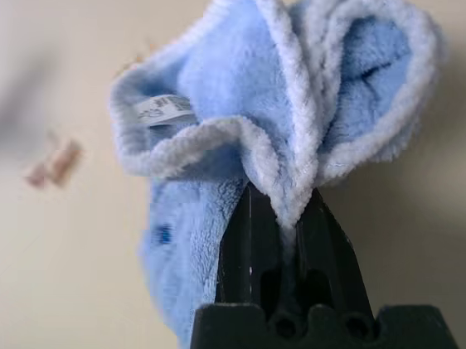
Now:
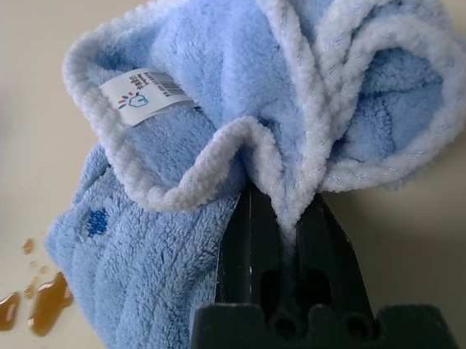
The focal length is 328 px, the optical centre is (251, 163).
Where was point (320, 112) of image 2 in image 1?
moved
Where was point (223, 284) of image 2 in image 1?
on the gripper
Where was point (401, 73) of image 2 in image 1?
moved
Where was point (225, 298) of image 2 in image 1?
on the gripper
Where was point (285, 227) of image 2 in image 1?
moved
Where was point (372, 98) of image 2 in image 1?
moved
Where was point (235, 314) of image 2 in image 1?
on the gripper
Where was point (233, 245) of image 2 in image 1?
on the gripper
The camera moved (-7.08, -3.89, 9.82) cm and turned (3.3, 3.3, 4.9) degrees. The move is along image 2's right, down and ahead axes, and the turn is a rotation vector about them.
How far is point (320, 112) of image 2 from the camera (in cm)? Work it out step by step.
Same point in image 1: it moved, so can't triangulate
Estimated depth ≈ 8.9 cm
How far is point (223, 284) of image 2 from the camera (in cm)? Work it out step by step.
Same point in image 1: it moves with the camera, so can't triangulate
Estimated depth ≈ 7.8 cm
